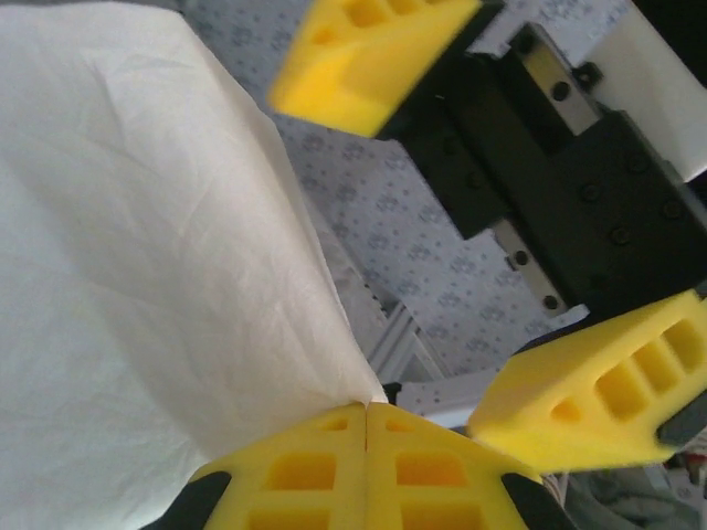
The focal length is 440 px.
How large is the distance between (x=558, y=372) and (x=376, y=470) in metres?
0.05

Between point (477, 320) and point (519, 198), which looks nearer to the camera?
point (519, 198)

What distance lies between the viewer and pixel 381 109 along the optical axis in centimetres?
14.6

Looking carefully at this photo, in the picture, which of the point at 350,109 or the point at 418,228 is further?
the point at 418,228

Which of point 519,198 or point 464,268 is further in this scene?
point 464,268

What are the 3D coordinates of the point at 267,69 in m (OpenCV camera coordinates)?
(-0.171, -0.369, 0.809)

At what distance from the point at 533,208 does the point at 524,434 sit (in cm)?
8.8

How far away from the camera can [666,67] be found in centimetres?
12.0

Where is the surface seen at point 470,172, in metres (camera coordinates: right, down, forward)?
(0.041, -0.034, 0.160)

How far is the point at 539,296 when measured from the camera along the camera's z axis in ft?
0.55

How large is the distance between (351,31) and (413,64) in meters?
0.03

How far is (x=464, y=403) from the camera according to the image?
50.8 centimetres

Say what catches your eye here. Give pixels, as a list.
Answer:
- white napkin [144, 276]

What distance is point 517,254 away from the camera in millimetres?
168

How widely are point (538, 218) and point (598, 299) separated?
3.3 centimetres

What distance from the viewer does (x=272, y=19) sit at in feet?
2.50

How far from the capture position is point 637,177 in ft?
0.40

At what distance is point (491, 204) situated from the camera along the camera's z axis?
159 mm
